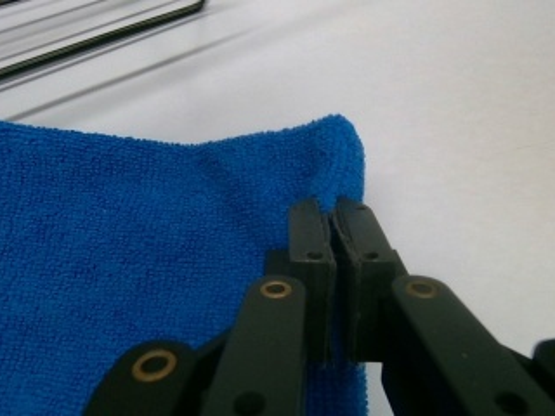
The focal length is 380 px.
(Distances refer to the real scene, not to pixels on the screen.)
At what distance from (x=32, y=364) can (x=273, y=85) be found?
0.478ft

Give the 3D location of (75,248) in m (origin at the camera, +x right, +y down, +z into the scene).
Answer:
(-0.063, 0.013, 0.118)

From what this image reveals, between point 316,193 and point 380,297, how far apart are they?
45 millimetres

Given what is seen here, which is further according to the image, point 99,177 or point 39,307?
point 99,177

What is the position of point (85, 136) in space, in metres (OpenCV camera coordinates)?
(-0.070, -0.026, 0.139)

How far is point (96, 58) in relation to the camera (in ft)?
0.606

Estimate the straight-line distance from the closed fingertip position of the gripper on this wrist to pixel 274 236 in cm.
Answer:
1.6

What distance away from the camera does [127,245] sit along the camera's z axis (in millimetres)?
121

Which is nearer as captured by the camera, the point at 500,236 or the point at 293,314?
the point at 293,314

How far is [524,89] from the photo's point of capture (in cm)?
19.4

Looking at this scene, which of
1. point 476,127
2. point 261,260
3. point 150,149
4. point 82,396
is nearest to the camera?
point 82,396

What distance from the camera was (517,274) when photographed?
5.78 inches

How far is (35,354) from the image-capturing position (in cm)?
9.9

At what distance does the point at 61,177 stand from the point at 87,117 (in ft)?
0.163

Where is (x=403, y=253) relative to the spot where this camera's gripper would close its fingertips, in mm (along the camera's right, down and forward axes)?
(37, 11, 35)

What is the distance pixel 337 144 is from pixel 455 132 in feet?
0.278

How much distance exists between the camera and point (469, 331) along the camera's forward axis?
5.8 centimetres

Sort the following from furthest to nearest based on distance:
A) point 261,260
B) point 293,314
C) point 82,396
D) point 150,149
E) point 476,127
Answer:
point 476,127, point 150,149, point 261,260, point 82,396, point 293,314

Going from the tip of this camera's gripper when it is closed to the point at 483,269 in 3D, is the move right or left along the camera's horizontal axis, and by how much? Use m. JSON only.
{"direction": "right", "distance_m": 0.069}

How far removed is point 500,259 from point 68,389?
6.10 inches

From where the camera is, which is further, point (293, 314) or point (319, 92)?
point (319, 92)

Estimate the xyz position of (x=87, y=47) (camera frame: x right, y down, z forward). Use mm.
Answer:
(-93, -79, 187)

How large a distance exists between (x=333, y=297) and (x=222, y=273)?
44mm

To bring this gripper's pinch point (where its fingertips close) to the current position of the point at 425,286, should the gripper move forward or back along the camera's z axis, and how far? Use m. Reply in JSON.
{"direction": "back", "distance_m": 0.043}

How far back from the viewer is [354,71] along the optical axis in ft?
0.629

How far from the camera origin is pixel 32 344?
0.100 meters

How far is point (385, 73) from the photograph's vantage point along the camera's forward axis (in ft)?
0.632
